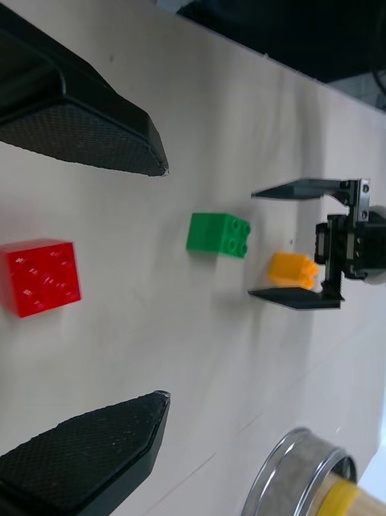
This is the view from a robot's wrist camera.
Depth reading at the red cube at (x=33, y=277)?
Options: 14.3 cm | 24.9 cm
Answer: 14.3 cm
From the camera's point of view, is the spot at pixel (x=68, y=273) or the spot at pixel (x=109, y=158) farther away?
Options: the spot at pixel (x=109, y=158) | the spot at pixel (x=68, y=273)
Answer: the spot at pixel (x=68, y=273)
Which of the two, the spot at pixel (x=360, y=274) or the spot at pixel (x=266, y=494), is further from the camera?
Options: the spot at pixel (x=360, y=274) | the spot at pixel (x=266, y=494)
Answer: the spot at pixel (x=266, y=494)
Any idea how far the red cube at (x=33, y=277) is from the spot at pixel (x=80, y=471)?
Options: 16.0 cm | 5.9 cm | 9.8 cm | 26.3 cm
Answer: 9.8 cm
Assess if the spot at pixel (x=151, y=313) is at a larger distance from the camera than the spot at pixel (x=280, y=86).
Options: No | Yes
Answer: No
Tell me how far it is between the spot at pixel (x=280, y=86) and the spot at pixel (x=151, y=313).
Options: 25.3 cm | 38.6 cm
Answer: 25.3 cm
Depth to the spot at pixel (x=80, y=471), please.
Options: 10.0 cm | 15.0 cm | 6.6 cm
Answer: 6.6 cm
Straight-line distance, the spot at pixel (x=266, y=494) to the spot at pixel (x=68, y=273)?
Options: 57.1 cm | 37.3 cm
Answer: 37.3 cm
